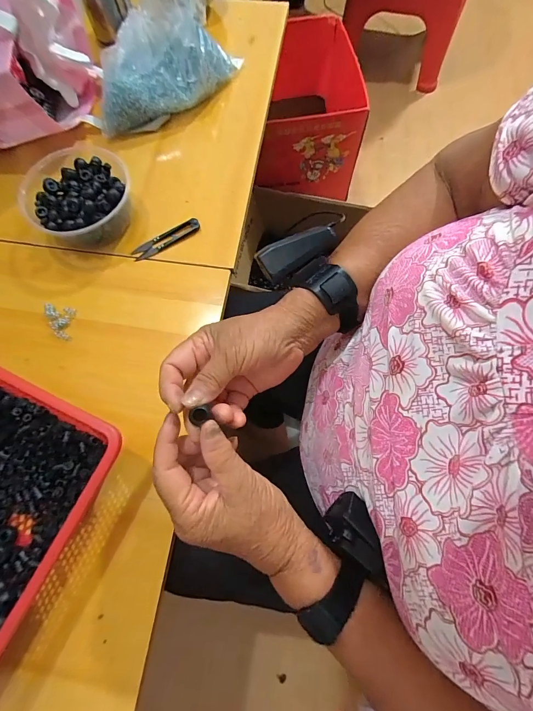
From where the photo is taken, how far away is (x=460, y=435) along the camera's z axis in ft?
0.596

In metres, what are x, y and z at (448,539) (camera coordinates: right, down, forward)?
(0.096, 0.097, 0.171)

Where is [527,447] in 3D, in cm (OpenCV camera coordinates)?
(11.9, 4.2, 14.7)

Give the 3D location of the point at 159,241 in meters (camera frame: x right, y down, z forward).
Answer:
(-0.151, -0.161, 0.454)

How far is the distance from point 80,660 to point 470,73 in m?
1.932

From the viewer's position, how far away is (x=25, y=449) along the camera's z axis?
0.350 meters

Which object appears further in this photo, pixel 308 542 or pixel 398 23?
pixel 398 23

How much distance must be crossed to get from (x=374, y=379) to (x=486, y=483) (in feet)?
0.315

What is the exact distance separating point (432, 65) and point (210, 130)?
1.267 meters

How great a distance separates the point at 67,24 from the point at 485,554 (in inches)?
32.71

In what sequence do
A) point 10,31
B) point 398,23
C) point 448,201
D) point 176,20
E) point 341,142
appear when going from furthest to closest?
point 398,23, point 341,142, point 176,20, point 10,31, point 448,201

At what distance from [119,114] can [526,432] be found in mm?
629

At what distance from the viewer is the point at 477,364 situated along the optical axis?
0.172 metres

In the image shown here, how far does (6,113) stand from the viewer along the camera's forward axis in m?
0.436

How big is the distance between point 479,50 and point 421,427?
5.734 feet

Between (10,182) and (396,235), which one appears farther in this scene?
(10,182)

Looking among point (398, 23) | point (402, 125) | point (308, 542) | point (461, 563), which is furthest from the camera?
point (398, 23)

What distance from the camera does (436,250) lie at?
0.698 ft

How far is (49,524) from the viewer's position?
1.105ft

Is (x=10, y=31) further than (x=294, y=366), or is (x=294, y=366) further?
(x=10, y=31)

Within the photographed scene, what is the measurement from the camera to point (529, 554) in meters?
0.145

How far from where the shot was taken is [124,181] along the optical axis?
0.449 meters

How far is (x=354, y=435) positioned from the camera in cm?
27.0
